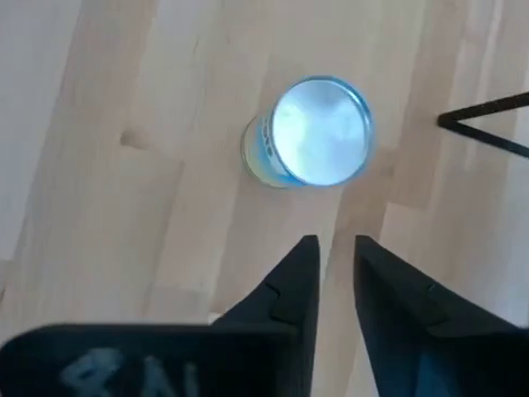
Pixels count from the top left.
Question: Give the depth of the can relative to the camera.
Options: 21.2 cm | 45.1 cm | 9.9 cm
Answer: 21.2 cm

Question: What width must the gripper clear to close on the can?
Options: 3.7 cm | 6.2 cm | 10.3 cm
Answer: 6.2 cm

